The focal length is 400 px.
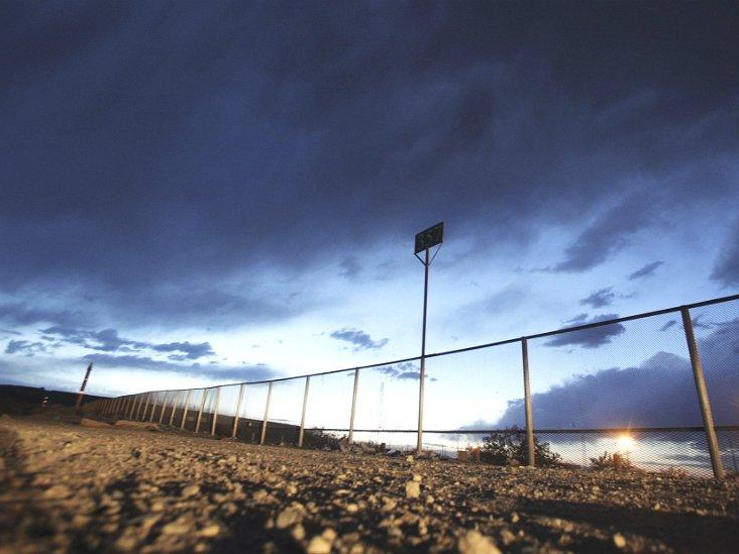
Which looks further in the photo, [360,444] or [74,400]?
[74,400]

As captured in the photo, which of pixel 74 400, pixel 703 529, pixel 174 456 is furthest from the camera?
pixel 74 400

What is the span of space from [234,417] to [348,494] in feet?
45.3

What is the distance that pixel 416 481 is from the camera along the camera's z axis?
365 centimetres

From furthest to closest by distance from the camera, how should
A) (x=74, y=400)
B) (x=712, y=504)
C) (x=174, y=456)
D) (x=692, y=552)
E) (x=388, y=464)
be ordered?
(x=74, y=400) → (x=388, y=464) → (x=174, y=456) → (x=712, y=504) → (x=692, y=552)

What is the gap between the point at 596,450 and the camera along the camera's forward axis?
523cm

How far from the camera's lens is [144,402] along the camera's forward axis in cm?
2876

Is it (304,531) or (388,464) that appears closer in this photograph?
(304,531)

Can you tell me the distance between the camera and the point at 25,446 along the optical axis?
367cm

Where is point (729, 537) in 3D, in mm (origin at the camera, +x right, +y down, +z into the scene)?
(2121, 1534, 2189)

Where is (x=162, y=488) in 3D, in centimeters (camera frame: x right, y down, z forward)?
(-138, 143, 277)

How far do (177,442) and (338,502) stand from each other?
640 cm

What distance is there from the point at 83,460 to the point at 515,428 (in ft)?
18.2

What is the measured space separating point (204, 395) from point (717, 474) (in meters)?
18.8

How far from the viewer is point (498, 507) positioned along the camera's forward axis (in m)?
2.88

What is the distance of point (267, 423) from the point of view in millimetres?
13240

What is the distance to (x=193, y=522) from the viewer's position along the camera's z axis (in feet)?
6.92

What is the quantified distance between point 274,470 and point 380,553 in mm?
2568

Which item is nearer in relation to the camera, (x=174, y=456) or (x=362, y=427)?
(x=174, y=456)

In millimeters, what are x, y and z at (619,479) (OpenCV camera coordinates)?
(2768, 2244, 4190)

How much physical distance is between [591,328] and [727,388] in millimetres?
1730

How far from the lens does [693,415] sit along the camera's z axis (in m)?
4.42

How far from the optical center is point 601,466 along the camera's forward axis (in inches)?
200
